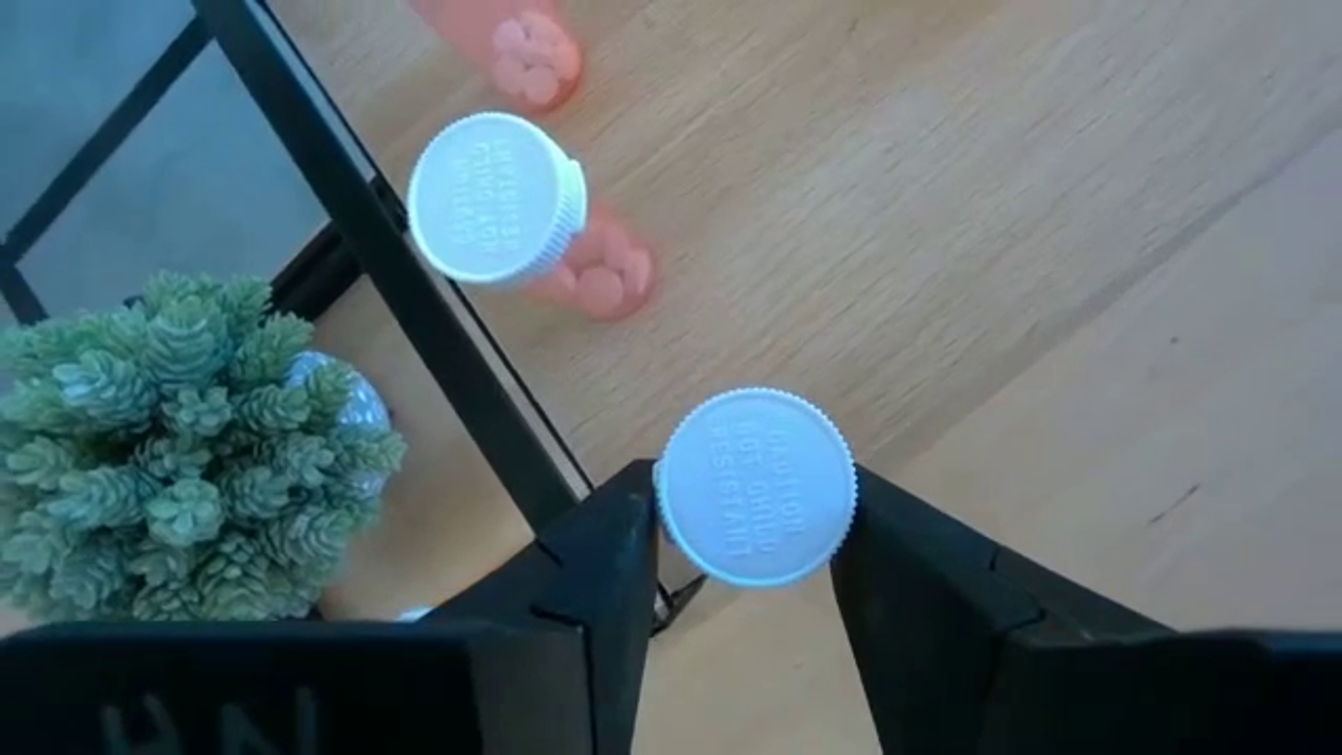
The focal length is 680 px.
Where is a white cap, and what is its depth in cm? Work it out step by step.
Position in the image: (495, 179)
Edges: (409, 199), (586, 199)
Apparent size = 586 - 409 = 177 px
Real size: about 2.8 cm
Distance = focal length * real size / apparent size = 680 * 2.8 / 177 = 10.8 cm
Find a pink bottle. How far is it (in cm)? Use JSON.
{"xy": [510, 34], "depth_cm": 16.3}
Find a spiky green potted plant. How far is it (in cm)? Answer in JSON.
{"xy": [198, 458], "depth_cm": 23.0}
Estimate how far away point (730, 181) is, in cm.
15.9
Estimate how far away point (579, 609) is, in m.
0.062
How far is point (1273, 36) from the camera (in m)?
0.260
